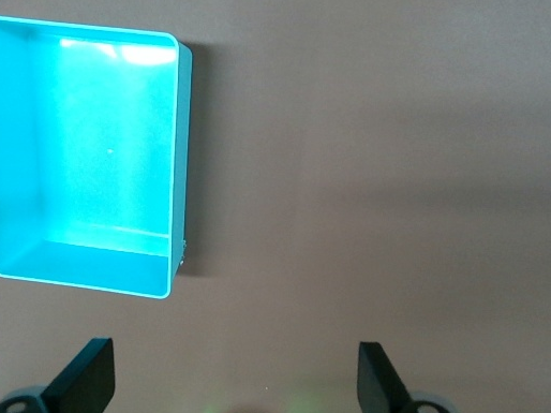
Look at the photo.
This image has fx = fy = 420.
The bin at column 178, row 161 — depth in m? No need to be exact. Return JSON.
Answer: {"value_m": 0.53}
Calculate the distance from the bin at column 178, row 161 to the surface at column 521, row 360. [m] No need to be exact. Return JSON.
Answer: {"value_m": 0.60}
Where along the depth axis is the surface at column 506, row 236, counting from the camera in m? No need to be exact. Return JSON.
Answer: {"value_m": 0.59}
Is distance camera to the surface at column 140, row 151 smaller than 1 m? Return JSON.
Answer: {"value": true}
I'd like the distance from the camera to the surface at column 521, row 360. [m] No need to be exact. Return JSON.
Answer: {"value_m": 0.66}
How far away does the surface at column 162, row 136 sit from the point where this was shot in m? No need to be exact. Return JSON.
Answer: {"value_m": 0.57}
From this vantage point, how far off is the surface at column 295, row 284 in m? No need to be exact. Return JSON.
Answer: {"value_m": 0.63}
